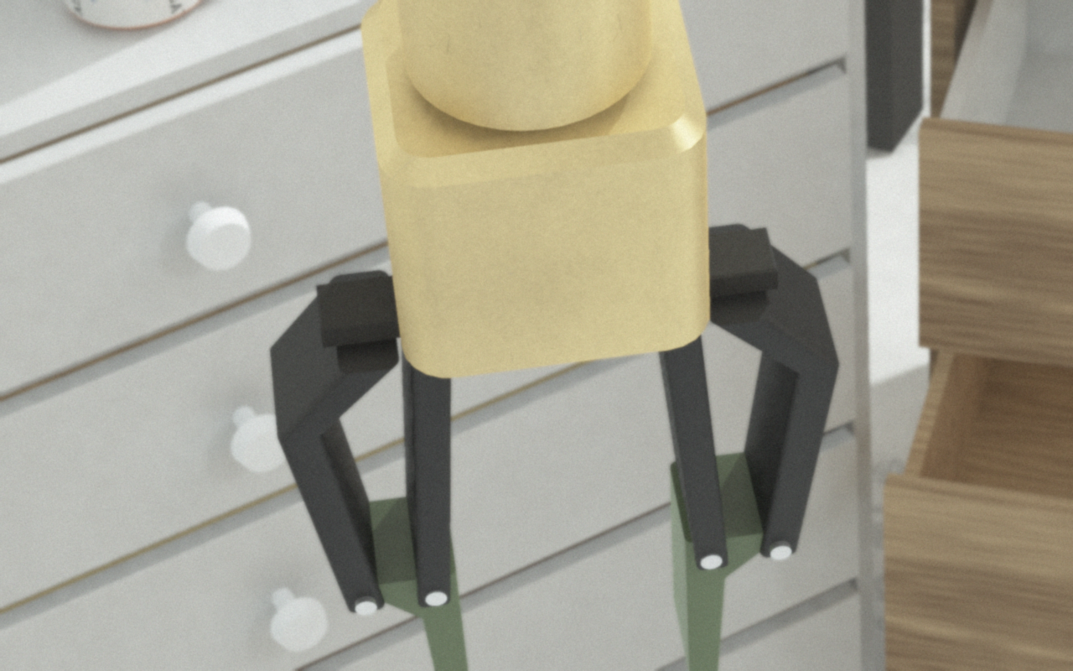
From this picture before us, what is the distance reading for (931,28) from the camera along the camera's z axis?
1.511 meters

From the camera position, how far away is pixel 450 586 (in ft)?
2.053

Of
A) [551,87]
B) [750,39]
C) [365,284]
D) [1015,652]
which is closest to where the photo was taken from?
[551,87]

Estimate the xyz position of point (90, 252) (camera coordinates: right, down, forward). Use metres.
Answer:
(-0.190, -0.036, 1.249)

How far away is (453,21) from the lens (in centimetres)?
50.2

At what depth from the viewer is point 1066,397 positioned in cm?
167.7

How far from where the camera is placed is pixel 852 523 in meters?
1.611

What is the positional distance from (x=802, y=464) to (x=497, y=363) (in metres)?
0.085

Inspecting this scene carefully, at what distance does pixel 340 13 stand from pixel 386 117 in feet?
2.421

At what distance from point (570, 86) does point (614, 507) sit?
1.005 metres

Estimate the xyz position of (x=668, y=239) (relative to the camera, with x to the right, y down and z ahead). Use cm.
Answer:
(2.4, -1.8, 53.5)

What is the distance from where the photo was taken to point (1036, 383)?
1688 millimetres

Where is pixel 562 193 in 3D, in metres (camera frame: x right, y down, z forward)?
(0.005, -0.025, 0.523)

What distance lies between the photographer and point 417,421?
58.1 cm

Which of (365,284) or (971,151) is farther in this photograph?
(971,151)

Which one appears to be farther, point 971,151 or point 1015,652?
point 1015,652

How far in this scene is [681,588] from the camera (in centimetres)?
64.9

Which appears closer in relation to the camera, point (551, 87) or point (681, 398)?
point (551, 87)

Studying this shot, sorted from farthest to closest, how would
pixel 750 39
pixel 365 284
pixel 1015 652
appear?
pixel 1015 652 → pixel 750 39 → pixel 365 284

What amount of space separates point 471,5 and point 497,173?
0.035 meters

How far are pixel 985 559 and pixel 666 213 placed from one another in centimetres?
95.4

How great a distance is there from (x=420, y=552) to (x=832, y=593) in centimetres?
106.3

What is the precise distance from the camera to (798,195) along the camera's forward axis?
4.726ft
